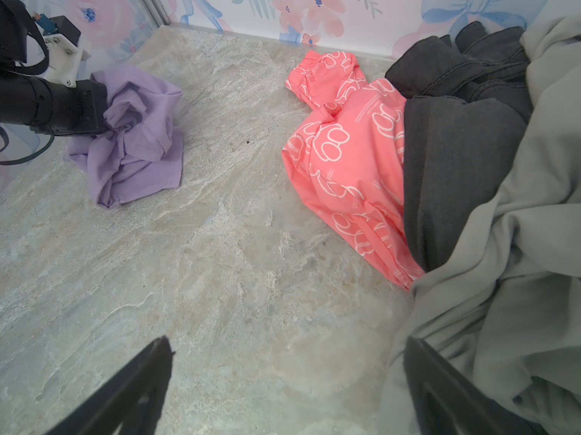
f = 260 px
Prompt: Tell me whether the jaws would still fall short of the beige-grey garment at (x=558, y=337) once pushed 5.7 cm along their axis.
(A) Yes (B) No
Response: (B)

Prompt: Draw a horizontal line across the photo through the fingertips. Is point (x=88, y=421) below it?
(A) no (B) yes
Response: (B)

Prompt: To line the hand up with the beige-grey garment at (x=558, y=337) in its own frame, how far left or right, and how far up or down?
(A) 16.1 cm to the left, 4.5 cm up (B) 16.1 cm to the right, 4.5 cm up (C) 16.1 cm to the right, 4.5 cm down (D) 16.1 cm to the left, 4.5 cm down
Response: (C)

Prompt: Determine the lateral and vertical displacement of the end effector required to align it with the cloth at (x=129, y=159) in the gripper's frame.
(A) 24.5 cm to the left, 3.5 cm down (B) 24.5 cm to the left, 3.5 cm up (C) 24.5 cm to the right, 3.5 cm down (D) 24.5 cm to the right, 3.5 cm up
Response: (A)

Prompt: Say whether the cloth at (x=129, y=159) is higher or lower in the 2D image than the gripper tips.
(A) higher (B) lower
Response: (A)

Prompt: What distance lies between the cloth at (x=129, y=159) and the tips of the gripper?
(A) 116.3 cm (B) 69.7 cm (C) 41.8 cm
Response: (C)

